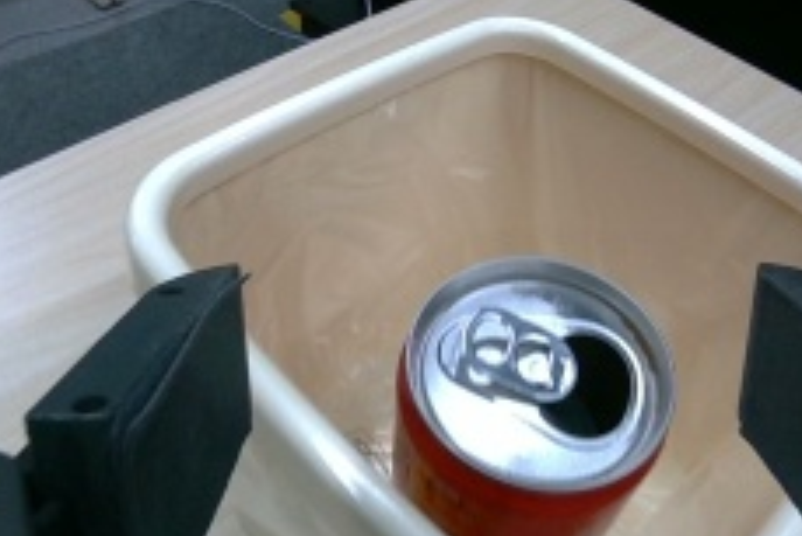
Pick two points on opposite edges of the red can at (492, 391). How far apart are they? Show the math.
True size ≈ 5.2 cm
Edge pixels: (412, 335), (632, 491)
Apparent size = √((632 - 412)² + (491 - 335)²) = 270 px
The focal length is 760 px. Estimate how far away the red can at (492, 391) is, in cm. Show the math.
Depth = focal length · true size / apparent size = 760 · 5.2 / 270 = 14.6 cm
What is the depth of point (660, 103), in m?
0.229
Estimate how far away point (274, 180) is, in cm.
21.0
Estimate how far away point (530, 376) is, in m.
0.151
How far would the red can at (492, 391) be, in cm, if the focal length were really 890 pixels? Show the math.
Depth = focal length · true size / apparent size = 890 · 5.2 / 270 = 17.1 cm
